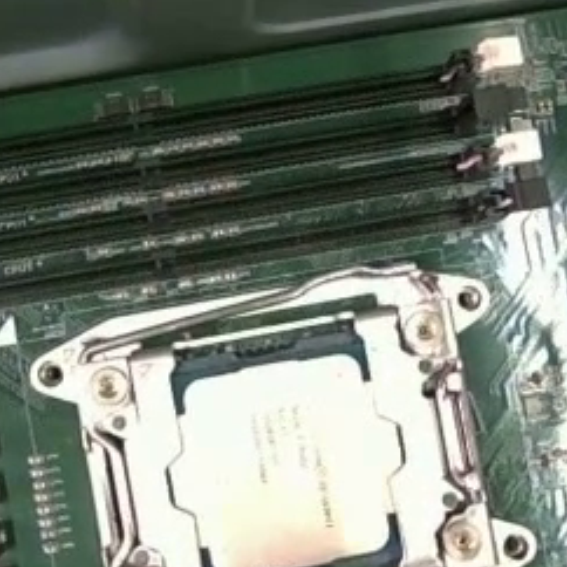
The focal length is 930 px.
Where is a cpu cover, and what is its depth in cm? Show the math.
Position in the image: (462, 451)
Edges: (96, 508), (474, 438)
Size in pixels = √((474 - 96)² + (508 - 438)²) = 384 px
True size ≈ 8.3 cm
Depth = focal length × true size / size in pixels = 930 × 8.3 / 384 = 20.1 cm
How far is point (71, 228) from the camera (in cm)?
20.5
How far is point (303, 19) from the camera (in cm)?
20.3
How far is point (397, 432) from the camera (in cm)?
20.0
